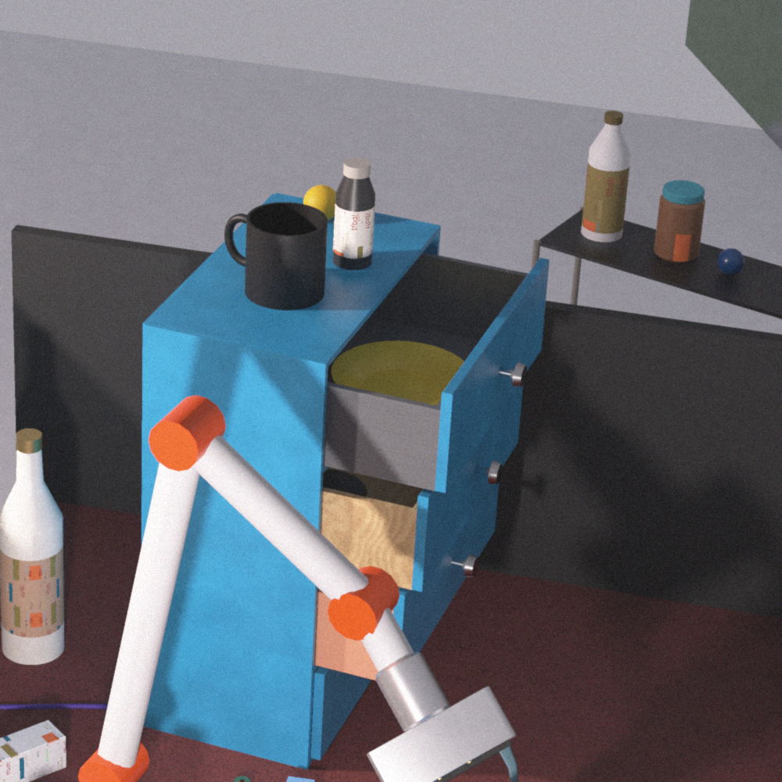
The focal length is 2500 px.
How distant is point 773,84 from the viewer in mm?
6915

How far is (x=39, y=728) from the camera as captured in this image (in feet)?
9.367

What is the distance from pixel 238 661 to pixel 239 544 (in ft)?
0.517

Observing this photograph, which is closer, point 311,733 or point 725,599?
point 311,733

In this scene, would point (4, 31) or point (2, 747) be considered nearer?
point (2, 747)

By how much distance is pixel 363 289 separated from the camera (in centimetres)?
278.8

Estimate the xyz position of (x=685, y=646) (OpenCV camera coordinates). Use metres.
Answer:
(0.371, 0.321, 3.147)

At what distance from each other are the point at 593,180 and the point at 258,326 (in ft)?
4.730

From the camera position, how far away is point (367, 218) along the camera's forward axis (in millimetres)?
2805

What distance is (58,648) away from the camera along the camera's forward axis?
3.050m

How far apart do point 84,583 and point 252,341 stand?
658 mm

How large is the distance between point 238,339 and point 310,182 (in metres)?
3.901

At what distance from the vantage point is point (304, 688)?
283.4cm

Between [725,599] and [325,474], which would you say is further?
[725,599]

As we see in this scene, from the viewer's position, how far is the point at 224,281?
2.789 meters

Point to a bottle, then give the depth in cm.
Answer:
[354,217], 279.7 cm

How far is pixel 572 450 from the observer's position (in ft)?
10.382

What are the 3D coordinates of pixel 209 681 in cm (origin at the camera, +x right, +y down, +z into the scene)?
(-20.8, 33.4, 287.7)

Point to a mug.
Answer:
[282,254]
